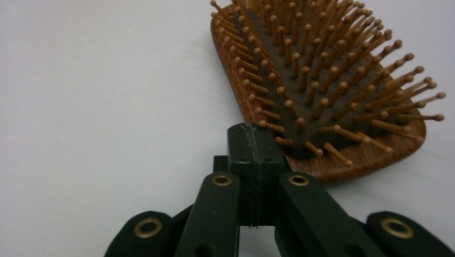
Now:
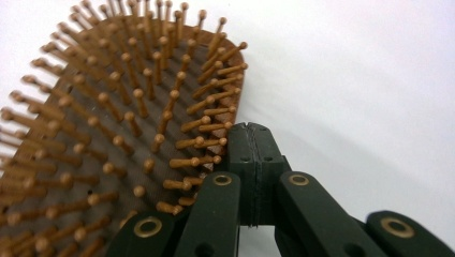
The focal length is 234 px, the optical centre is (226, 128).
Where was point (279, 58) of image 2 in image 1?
out of view
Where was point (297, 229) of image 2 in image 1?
on the gripper
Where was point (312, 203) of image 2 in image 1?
on the gripper
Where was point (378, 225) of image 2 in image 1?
on the gripper
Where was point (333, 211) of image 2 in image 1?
on the gripper
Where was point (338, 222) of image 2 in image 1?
on the gripper
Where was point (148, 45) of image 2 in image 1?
out of view
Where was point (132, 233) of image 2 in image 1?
on the gripper
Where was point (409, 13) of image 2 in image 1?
out of view
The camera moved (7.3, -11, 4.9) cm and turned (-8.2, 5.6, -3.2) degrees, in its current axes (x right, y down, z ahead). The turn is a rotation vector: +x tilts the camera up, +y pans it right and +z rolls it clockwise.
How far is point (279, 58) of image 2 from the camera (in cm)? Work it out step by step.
In image 1: out of view, so can't triangulate
Depth ≈ 14.1 cm
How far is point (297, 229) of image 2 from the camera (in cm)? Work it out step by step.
In image 1: it moves with the camera, so can't triangulate
Depth ≈ 5.7 cm
